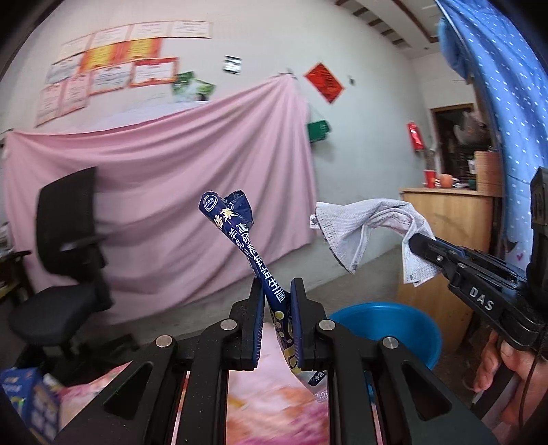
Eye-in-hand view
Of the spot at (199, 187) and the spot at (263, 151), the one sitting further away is the spot at (263, 151).
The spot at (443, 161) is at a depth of 107.0 inches.
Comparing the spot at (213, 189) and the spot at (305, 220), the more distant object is the spot at (305, 220).
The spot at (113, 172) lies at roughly 29.1 inches from the camera.
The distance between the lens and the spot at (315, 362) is 2.4 inches.
